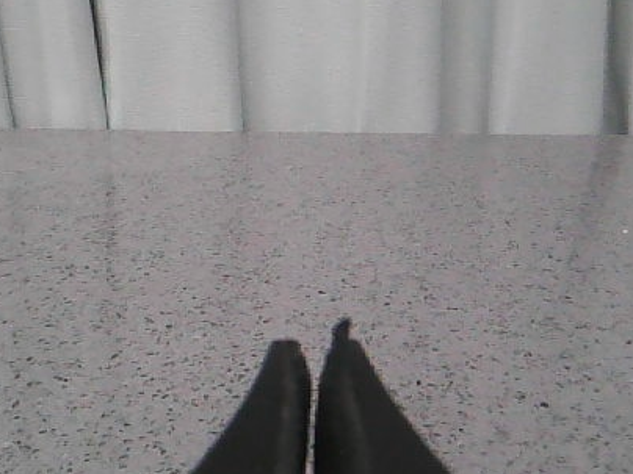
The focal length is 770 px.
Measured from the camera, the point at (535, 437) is 0.273 meters away.
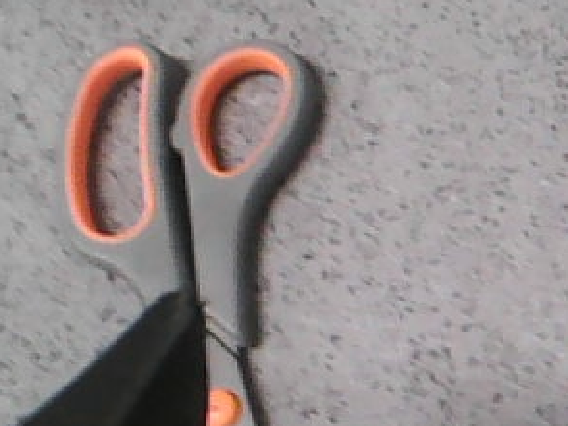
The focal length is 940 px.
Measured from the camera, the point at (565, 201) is 0.249 meters away.
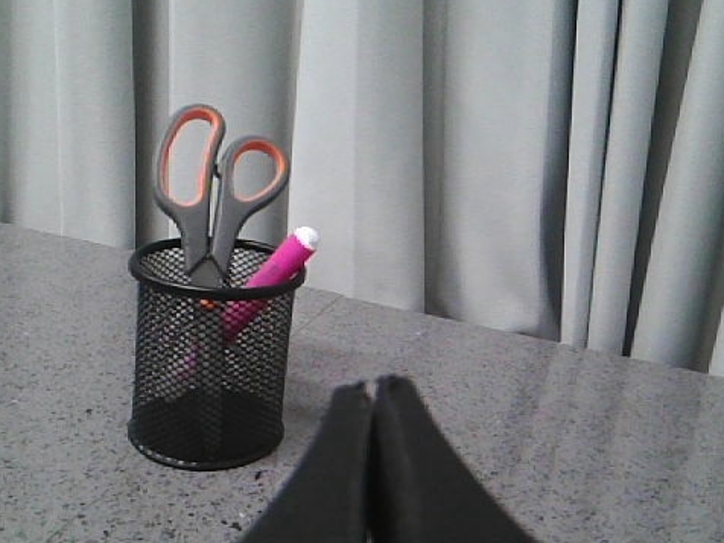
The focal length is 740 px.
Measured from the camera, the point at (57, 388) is 0.443 meters away.
